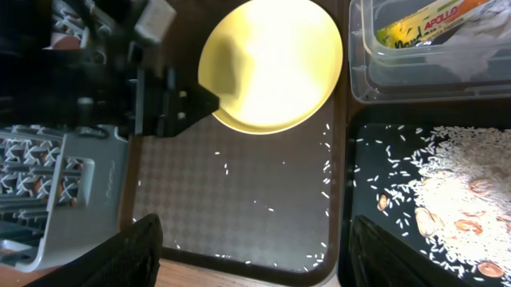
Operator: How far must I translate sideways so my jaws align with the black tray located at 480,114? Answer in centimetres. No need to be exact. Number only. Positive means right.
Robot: +22
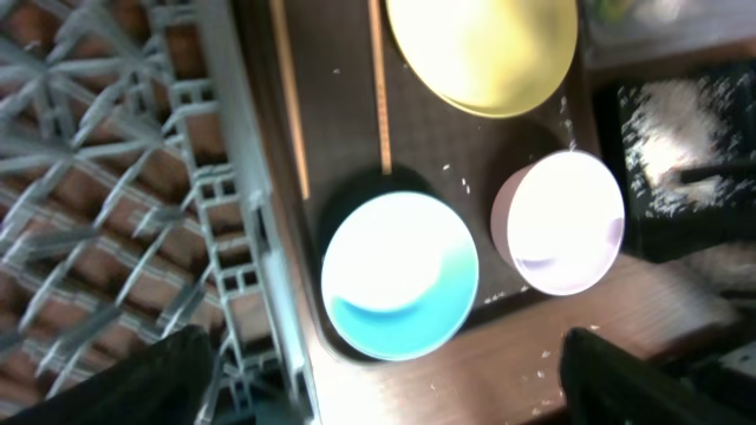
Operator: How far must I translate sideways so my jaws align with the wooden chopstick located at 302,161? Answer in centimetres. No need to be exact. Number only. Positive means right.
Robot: -6
